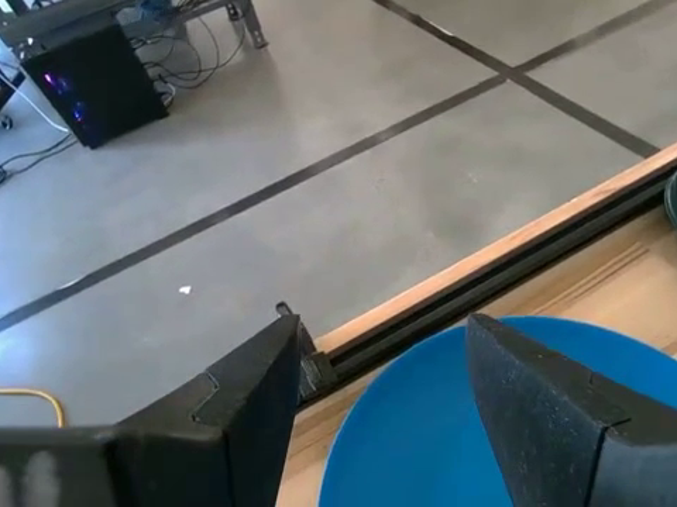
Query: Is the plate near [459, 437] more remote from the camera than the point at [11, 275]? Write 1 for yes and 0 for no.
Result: 0
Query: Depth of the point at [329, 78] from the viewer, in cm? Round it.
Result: 234 centimetres
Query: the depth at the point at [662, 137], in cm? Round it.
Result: 156 centimetres
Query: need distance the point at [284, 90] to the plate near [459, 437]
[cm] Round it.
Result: 232 centimetres
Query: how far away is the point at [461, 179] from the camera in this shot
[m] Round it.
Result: 1.66 metres
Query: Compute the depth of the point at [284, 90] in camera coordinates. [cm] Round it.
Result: 236 centimetres
